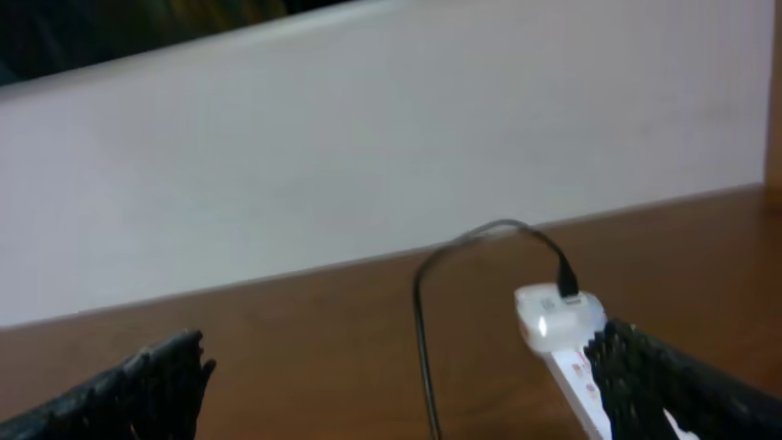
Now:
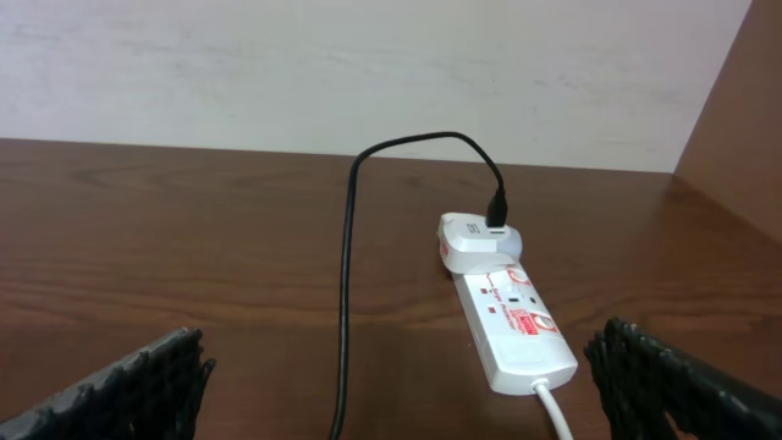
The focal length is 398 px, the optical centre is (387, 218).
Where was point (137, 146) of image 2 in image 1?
[233, 287]
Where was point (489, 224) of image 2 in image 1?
[562, 295]
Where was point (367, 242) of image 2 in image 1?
[449, 337]
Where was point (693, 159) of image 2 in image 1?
[781, 164]
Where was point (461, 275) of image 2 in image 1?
[549, 354]
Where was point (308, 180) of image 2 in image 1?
[382, 285]
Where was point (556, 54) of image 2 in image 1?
[586, 109]
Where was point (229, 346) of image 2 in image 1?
out of view
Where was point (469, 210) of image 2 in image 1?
[544, 280]
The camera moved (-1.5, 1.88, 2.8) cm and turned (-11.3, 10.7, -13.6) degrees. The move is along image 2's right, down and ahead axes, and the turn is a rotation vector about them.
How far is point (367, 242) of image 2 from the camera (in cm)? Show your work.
Match in image 1: (449, 337)
Lens distortion: small
With the camera's turn undone = (449, 337) rotated by (11.3, -10.7, 13.6) degrees = (354, 257)
Disparity in y = 257 - 242 = 15 px
Pixels from centre = 257 - 218 = 39 px
Depth = (focal length * move down - pixels from centre * move ahead) / disparity = (398 * 1.88 - 39 * 2.8) / 15 = (748.24 - 109.2) / 15 = 639.04 / 15 = 42.6 cm
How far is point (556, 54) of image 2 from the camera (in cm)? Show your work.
Match in image 1: (586, 109)
Lens distortion: small
With the camera's turn undone = (586, 109) rotated by (11.3, -10.7, 13.6) degrees = (538, 74)
Disparity in y = 74 - 54 = 20 px
Pixels from centre = 74 - 218 = -144 px
Depth = (focal length * move down - pixels from centre * move ahead) / disparity = (398 * 1.88 - (-144) * 2.8) / 20 = (748.24 - (-403.2)) / 20 = 1151.44 / 20 = 57.6 cm
